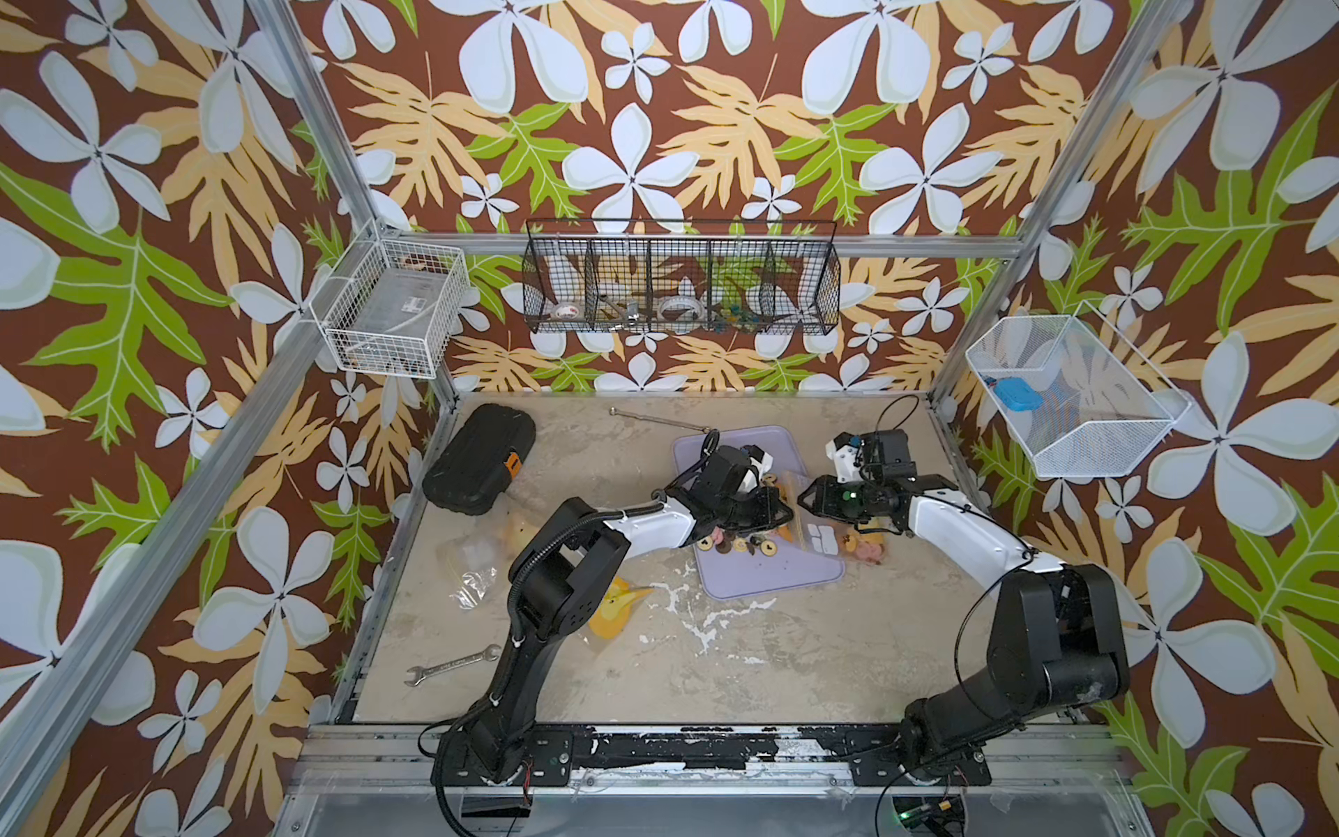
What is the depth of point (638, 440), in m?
1.15
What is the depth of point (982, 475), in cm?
110.9
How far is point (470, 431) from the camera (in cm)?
108.4
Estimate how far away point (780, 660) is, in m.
0.85
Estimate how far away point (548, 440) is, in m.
1.15
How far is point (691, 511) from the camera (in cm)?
73.1
